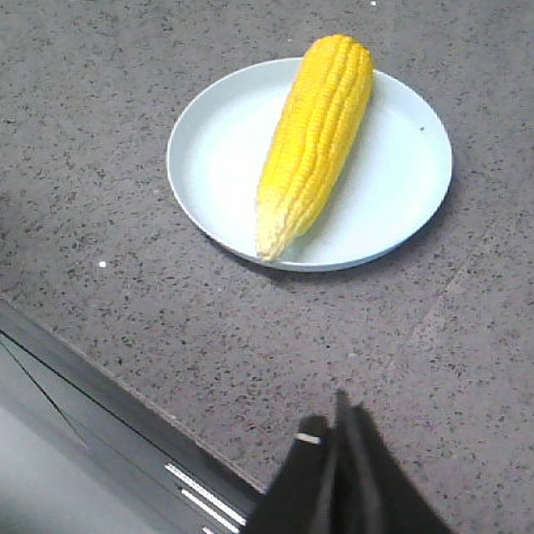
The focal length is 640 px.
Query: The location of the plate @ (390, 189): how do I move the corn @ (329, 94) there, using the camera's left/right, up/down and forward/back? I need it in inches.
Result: right by 1.6 inches; down by 2.2 inches; forward by 0.8 inches
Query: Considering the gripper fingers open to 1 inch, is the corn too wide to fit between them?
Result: yes
